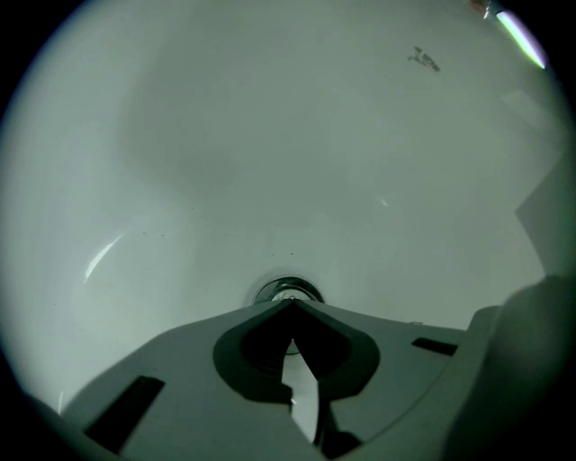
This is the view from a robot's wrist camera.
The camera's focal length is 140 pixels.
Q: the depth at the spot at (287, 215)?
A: 8.0 in
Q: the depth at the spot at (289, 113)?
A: 8.0 in
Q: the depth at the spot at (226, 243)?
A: 7.3 in
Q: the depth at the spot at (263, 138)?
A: 7.8 in
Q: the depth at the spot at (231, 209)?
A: 7.3 in
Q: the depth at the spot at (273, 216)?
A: 7.8 in
